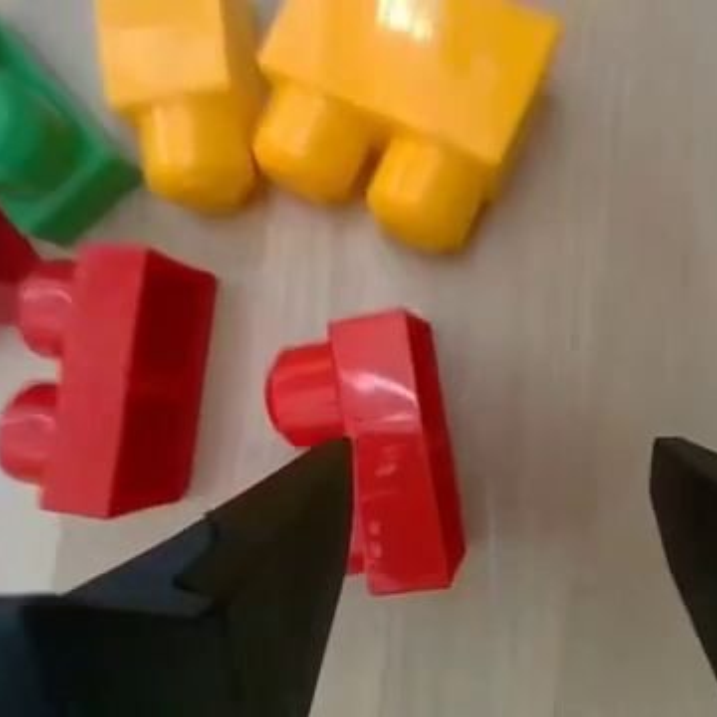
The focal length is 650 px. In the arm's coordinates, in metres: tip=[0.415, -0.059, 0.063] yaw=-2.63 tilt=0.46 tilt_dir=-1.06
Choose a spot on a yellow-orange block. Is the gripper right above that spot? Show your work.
Yellow-orange block: at (180, 46)
Spot straight below the gripper: (481, 463)
Error right in the image ≈ -0.072 m
Error up in the image ≈ 0.099 m
Image right, in the arm's axes = (cos(yaw), sin(yaw)) = (cos(-2.63), sin(-2.63)) = (-0.872, -0.490)
Image up, in the arm's axes = (-sin(yaw), cos(yaw)) = (0.490, -0.872)
Move = error right * image right + error up * image up = -0.072 * (-0.872, -0.490) + 0.099 * (0.490, -0.872) = (0.111, -0.051) m
Target = tip + move = (0.415, -0.059) + (0.111, -0.051) = (0.526, -0.110) m
Distance to move = sqrt(0.111^2 + (-0.051)^2) = 0.122 m
Lined up (within 0.02 m)? 0.122 >= 0.02, so no
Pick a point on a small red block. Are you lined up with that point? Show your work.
Small red block: at (351, 387)
Spot straight below the gripper: (481, 463)
Error right in the image ≈ -0.030 m
Error up in the image ≈ 0.018 m
Image right, in the arm's axes = (cos(yaw), sin(yaw)) = (cos(-2.63), sin(-2.63)) = (-0.872, -0.490)
Image up, in the arm's axes = (-sin(yaw), cos(yaw)) = (0.490, -0.872)
Move = error right * image right + error up * image up = -0.030 * (-0.872, -0.490) + 0.018 * (0.490, -0.872) = (0.035, -0.001) m
Target = tip + move = (0.415, -0.059) + (0.035, -0.001) = (0.450, -0.060) m
Distance to move = sqrt(0.035^2 + (-0.001)^2) = 0.035 m
Lined up (within 0.02 m)? 0.035 >= 0.02, so no
